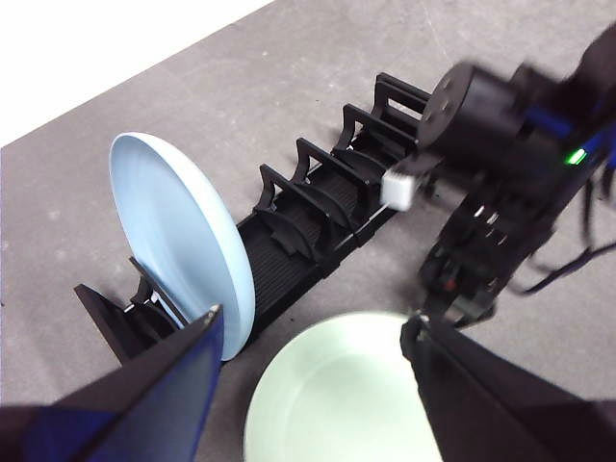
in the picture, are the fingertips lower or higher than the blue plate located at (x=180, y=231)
lower
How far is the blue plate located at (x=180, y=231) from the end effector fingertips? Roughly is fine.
29 cm
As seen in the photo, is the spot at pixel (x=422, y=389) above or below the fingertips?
below
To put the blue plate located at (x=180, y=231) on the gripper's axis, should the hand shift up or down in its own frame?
down
